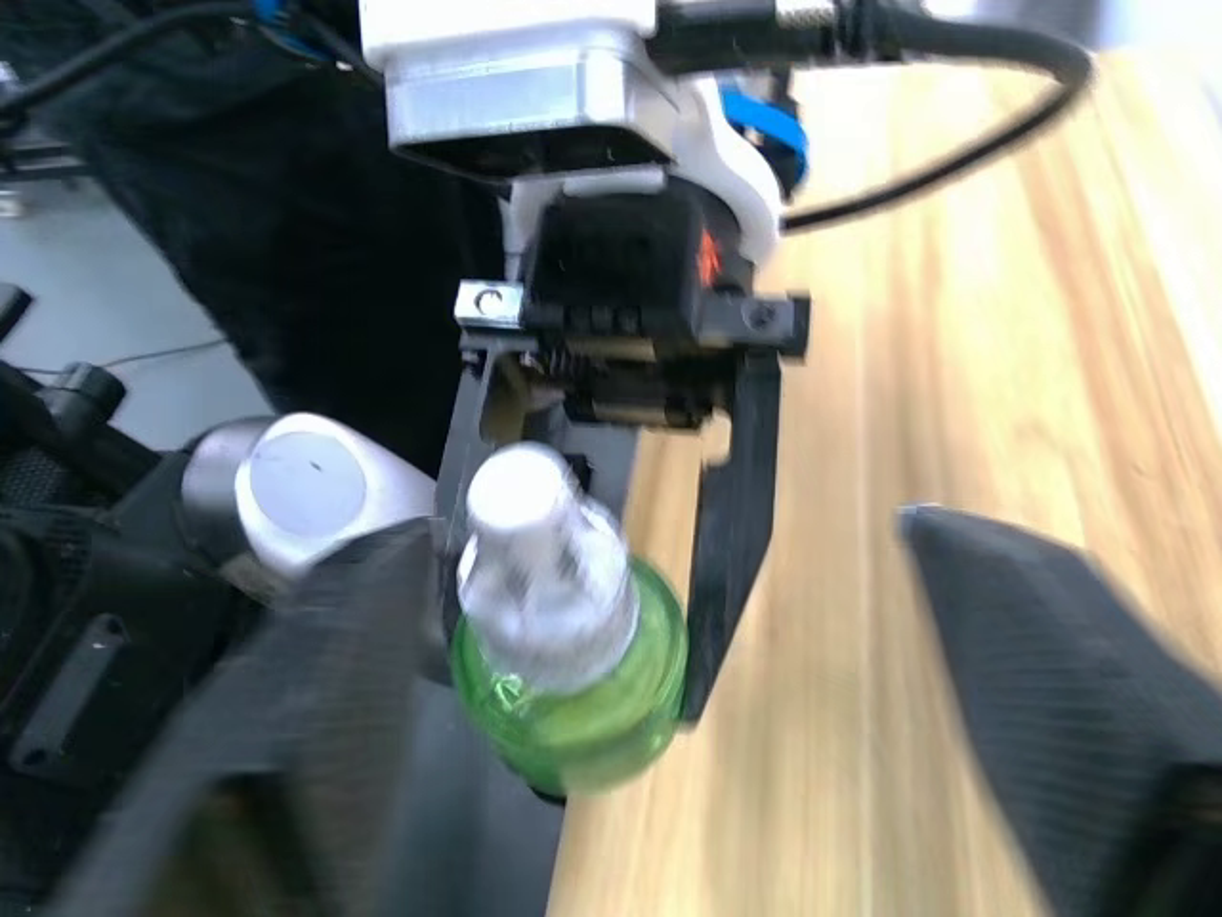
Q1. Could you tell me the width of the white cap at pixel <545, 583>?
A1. 2.6 centimeters.

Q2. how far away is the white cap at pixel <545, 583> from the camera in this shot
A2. 10.5 centimeters.

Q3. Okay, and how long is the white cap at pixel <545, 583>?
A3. 3.8 centimeters.

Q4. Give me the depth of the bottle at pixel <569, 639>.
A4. 10.9 centimeters.

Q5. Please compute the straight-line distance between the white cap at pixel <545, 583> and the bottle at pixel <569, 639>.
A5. 1.0 centimeters.

